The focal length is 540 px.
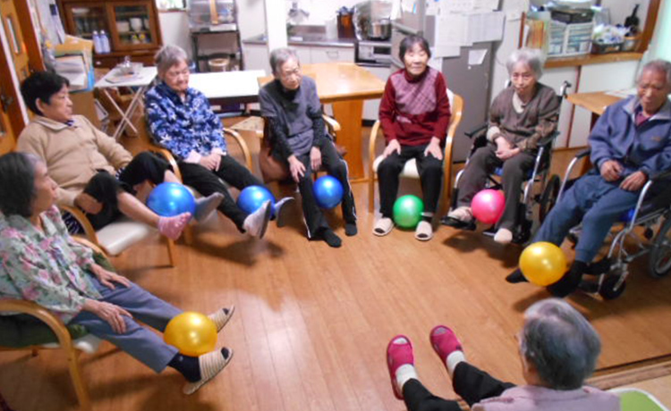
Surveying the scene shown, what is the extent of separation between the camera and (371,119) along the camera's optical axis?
5320 millimetres

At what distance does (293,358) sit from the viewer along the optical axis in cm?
235

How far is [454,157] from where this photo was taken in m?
4.31

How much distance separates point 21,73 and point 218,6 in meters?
2.60

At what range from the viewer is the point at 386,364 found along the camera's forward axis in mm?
2279

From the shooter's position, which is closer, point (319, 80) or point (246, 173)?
point (246, 173)

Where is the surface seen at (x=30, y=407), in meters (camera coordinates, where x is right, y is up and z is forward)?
(-1.21, -0.81, 2.13)

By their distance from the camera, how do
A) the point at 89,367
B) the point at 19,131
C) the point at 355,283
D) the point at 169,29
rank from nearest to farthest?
the point at 89,367, the point at 355,283, the point at 19,131, the point at 169,29

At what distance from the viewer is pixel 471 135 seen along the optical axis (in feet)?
10.5

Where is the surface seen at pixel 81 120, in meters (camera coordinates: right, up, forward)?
(-1.31, 0.44, 2.76)

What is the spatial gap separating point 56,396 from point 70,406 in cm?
10

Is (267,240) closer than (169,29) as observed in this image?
Yes

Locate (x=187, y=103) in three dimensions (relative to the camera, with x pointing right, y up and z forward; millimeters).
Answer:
(-884, 612, 3195)

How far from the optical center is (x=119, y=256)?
316 cm

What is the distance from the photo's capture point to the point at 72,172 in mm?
2598

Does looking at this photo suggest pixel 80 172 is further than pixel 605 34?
No

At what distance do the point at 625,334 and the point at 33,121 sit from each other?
2931 mm

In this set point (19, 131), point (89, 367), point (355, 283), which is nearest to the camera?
point (89, 367)

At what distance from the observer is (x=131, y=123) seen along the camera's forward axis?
5098 millimetres

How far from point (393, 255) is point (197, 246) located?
1191mm

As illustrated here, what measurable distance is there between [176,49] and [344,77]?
57.7 inches

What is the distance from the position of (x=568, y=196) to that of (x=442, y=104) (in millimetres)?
1015

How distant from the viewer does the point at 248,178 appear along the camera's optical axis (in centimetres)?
324
